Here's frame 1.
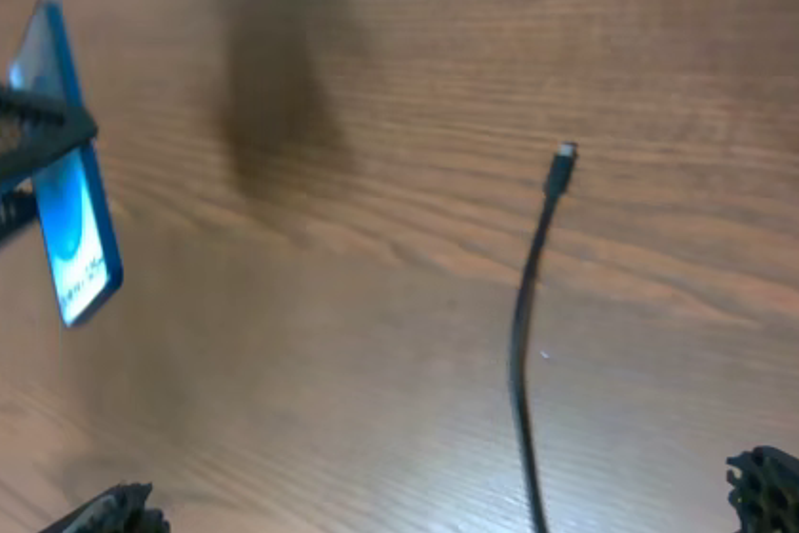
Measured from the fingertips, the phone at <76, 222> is 11 inches away.
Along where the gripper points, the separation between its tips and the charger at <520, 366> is 9 inches.
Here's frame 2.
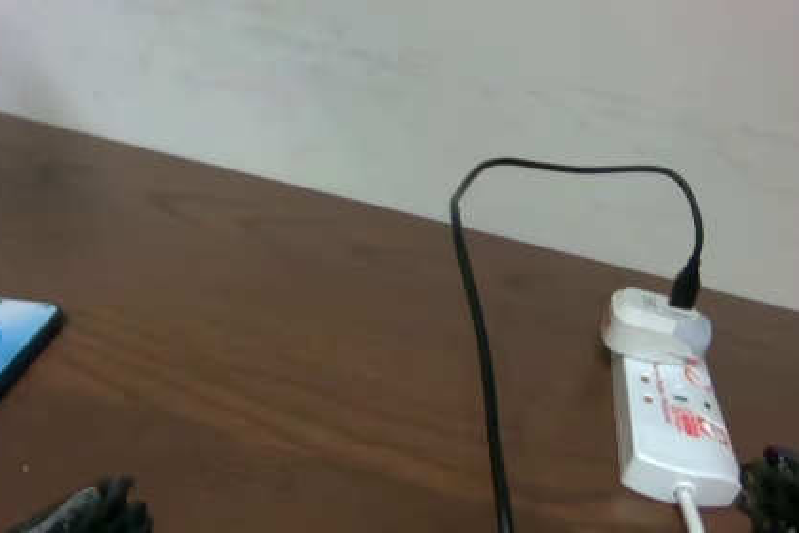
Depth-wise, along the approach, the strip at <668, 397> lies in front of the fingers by 10 inches.
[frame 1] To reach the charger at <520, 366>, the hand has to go right.
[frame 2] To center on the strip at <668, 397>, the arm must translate right.
